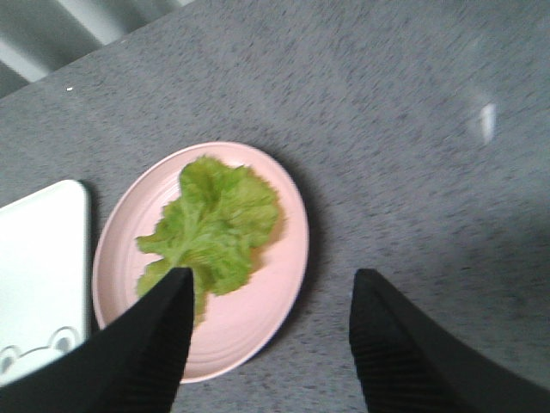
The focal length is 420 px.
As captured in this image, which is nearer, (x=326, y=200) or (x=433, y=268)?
(x=433, y=268)

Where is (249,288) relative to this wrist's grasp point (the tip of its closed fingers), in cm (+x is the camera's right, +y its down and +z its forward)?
(-2.1, 4.6, 22.1)

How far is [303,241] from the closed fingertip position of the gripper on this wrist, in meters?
0.198

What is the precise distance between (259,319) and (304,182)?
0.120 metres

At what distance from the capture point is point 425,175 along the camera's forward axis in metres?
0.330

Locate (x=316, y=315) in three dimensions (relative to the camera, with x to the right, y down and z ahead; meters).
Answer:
(0.031, 0.090, 0.319)

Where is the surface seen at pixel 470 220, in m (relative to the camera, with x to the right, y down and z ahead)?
(0.138, 0.019, 0.304)

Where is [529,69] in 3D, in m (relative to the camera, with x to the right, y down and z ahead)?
(0.197, -0.097, 0.332)

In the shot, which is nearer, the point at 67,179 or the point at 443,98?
the point at 443,98

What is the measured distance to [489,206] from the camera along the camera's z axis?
0.303 metres

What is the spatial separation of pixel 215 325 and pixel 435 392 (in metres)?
0.291

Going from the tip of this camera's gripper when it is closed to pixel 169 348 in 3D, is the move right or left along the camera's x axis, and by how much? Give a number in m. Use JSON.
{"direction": "left", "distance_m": 0.024}

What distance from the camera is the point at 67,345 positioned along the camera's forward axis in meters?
0.392

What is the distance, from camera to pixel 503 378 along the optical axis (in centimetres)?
7.0

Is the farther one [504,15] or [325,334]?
[504,15]

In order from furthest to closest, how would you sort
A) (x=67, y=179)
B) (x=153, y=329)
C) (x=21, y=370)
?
1. (x=67, y=179)
2. (x=21, y=370)
3. (x=153, y=329)

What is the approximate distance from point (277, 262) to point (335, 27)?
0.245 metres

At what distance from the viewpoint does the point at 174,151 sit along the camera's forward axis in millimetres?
439

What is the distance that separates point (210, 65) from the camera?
1.547 ft

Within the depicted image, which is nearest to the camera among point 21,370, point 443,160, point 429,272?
point 429,272

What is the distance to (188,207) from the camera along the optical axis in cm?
37.3

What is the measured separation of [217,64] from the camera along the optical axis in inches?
18.39

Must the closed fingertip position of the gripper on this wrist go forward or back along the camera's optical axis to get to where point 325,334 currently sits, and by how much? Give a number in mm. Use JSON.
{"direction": "forward", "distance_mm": 191}

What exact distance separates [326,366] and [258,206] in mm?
132

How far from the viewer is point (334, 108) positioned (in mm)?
386

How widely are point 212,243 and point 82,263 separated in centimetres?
15.4

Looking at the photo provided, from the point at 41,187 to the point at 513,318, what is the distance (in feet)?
1.605
